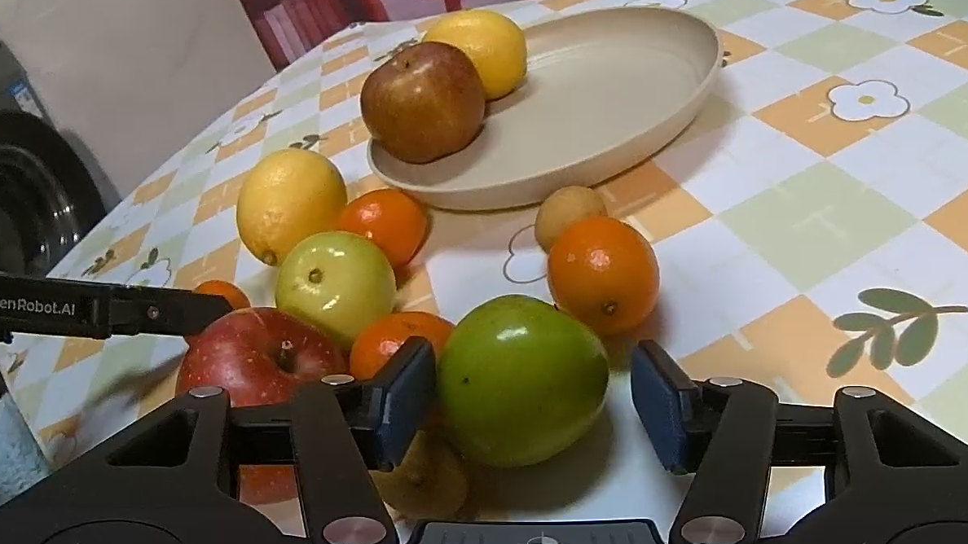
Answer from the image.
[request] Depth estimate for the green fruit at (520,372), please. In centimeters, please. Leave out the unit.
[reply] 12.9
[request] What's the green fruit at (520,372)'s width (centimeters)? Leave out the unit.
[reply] 3.9
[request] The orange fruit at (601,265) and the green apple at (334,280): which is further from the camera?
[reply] green apple
